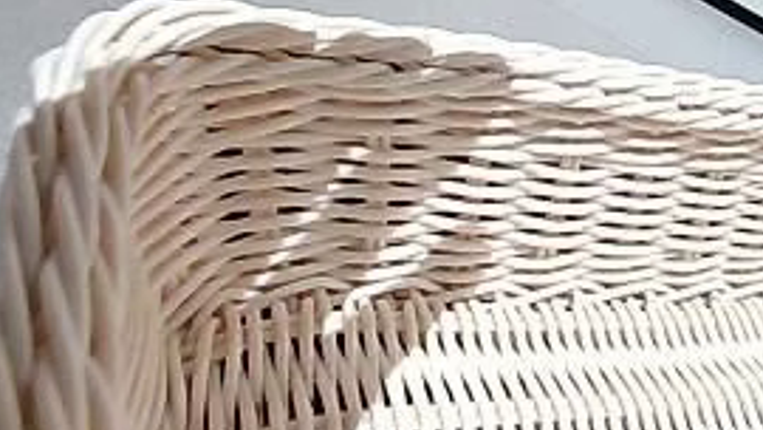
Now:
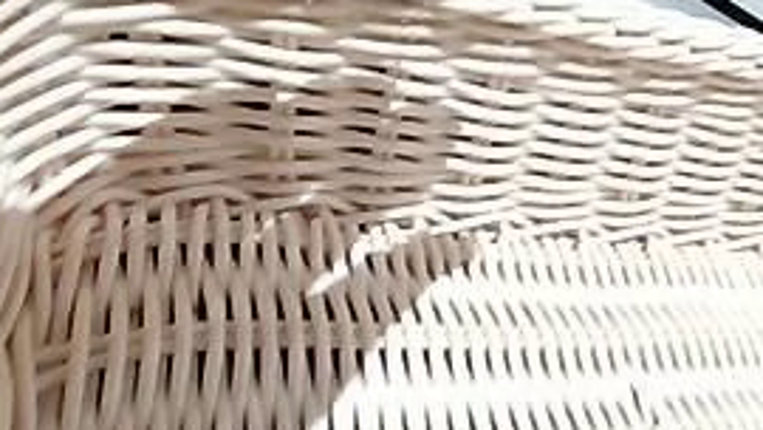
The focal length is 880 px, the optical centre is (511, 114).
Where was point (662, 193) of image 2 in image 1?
[723, 250]
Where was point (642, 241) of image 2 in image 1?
[706, 298]
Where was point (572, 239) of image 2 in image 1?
[640, 300]
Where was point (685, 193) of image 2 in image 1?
[744, 248]
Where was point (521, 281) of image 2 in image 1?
[597, 348]
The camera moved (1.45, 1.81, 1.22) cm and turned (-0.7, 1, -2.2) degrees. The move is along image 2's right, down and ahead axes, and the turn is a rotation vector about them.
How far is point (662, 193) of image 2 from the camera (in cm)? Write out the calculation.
In image 1: (723, 250)
Lens distortion: small
Corrected for the turn = (723, 250) rotated by (0.7, -1, 2.2) degrees = (701, 246)
Disparity in y = 246 − 193 = 53 px
Pixels from centre = 246 − 114 = 132 px
Depth = (focal length × move down − pixels from centre × move ahead) / disparity = (880 × 1.81 − 132 × 1.22) / 53 = (1592.8 − 161.04) / 53 = 1431.76 / 53 = 27.0 cm
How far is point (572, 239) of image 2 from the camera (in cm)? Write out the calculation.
In image 1: (640, 300)
Lens distortion: small
Corrected for the turn = (640, 300) rotated by (0.7, -1, 2.2) degrees = (617, 293)
Disparity in y = 293 − 239 = 54 px
Pixels from centre = 293 − 114 = 179 px
Depth = (focal length × move down − pixels from centre × move ahead) / disparity = (880 × 1.81 − 179 × 1.22) / 54 = (1592.8 − 218.38) / 54 = 1374.42 / 54 = 25.5 cm
